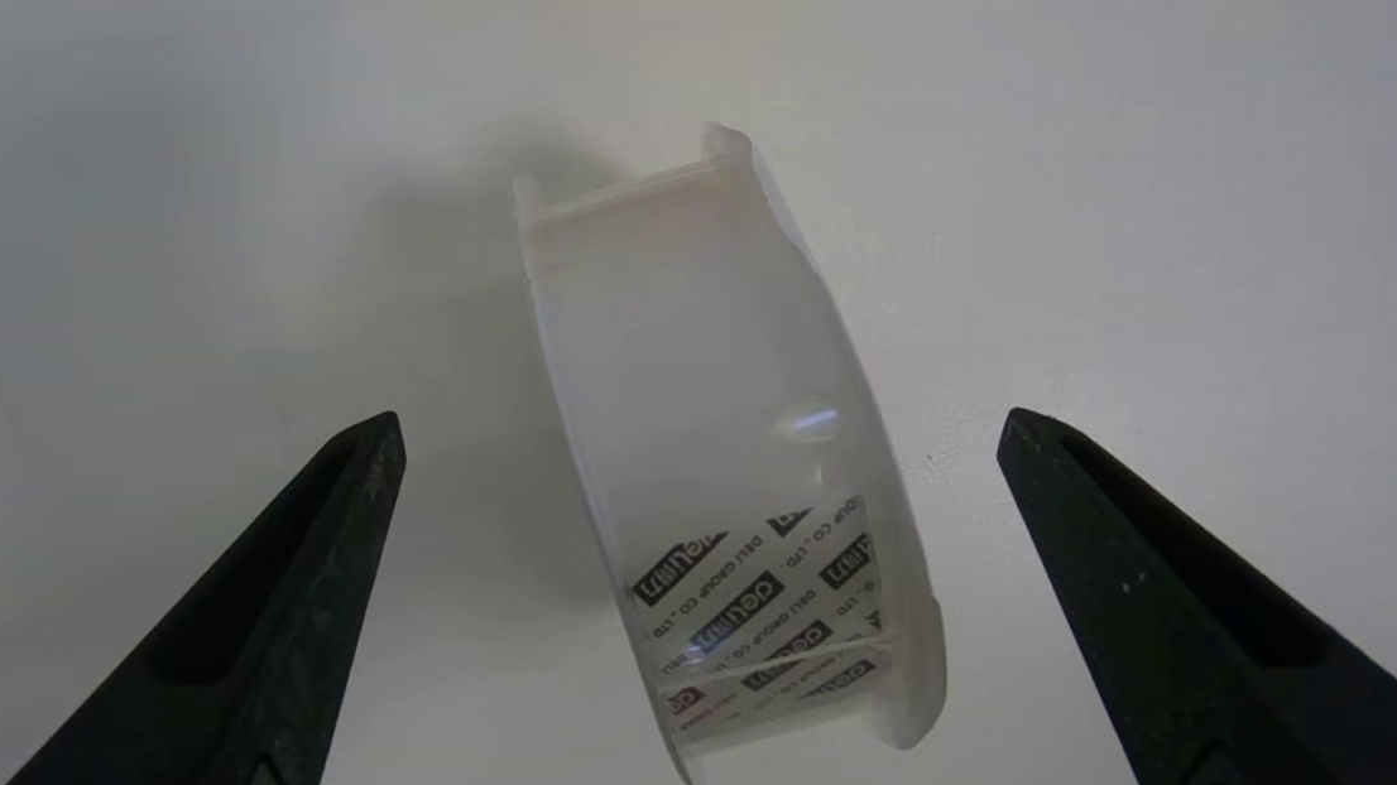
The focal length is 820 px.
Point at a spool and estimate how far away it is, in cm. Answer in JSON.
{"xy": [729, 467], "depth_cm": 9.9}
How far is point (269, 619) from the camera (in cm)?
8.2
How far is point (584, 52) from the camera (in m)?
0.188
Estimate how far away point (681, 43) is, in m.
0.187
